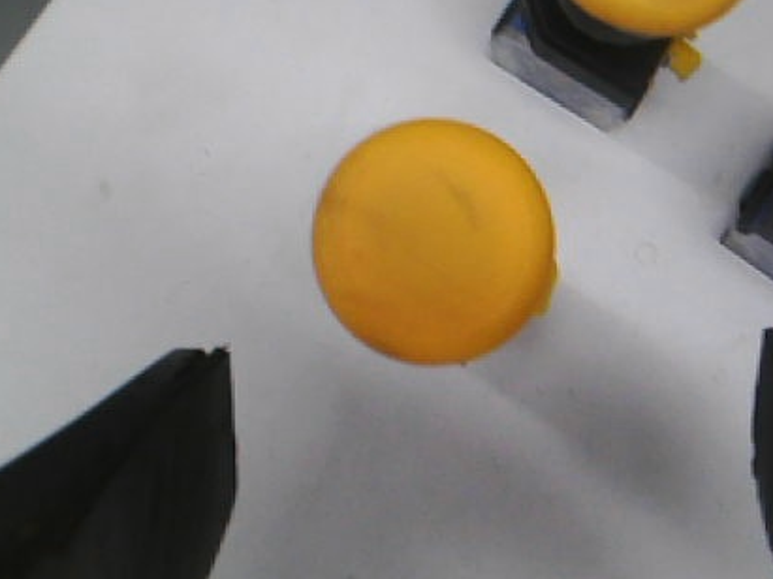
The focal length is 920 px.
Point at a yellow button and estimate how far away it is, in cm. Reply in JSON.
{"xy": [435, 224], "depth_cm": 14.4}
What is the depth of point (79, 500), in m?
0.08
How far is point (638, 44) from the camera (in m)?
0.18
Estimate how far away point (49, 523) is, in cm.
7.2
